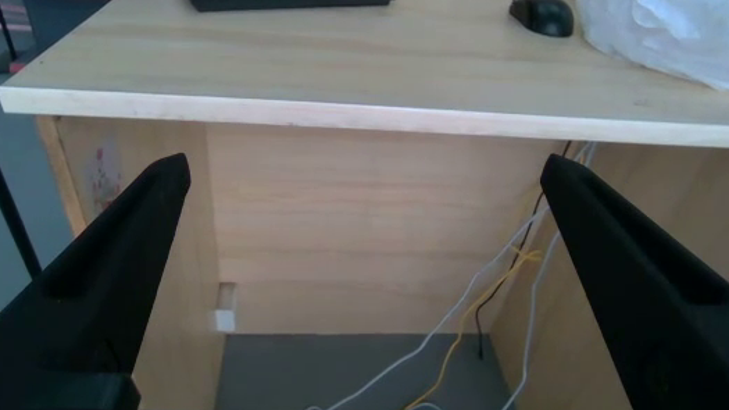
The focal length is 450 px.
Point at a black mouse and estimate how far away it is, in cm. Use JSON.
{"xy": [545, 13], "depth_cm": 48.8}
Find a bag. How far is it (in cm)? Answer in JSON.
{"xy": [658, 20], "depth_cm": 36.6}
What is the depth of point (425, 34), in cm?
44.5
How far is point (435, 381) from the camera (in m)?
1.17
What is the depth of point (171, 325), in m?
0.68
